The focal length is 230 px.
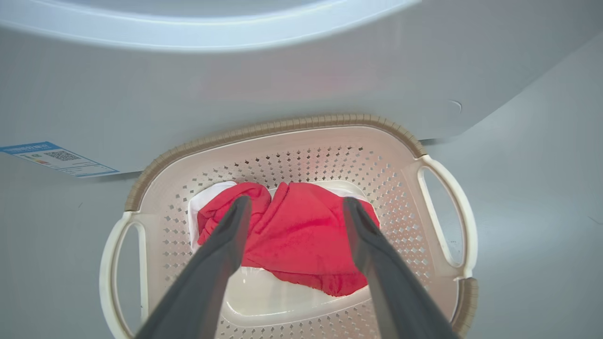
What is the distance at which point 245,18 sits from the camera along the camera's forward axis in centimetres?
14.4

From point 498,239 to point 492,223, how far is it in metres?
0.028

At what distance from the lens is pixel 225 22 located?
0.145 metres

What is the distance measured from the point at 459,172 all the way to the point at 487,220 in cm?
9.6

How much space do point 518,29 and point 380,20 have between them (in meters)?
0.107

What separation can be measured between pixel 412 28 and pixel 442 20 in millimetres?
19

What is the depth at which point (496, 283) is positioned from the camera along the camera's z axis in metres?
0.369

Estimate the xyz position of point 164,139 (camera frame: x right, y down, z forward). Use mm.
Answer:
(-147, -47, 245)

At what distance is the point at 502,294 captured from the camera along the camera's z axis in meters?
0.366

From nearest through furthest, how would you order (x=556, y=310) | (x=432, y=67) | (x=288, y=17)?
1. (x=288, y=17)
2. (x=432, y=67)
3. (x=556, y=310)

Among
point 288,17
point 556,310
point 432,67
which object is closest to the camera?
point 288,17

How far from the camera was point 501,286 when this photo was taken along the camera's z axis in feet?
1.212

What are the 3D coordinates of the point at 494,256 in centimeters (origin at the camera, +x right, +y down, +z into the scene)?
(32.7, 12.5, 38.0)

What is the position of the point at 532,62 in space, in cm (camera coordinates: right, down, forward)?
(20.6, -10.8, 19.4)

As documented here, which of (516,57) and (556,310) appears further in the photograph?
(556,310)

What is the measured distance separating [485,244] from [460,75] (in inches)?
12.50

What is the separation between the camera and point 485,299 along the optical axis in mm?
357

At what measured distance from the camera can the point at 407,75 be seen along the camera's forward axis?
208 mm

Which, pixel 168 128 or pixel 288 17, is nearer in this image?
pixel 288 17

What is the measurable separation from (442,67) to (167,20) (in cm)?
21.7

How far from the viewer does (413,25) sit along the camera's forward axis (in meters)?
0.155

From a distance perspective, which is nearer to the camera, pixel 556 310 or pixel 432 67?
pixel 432 67

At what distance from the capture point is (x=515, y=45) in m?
0.174
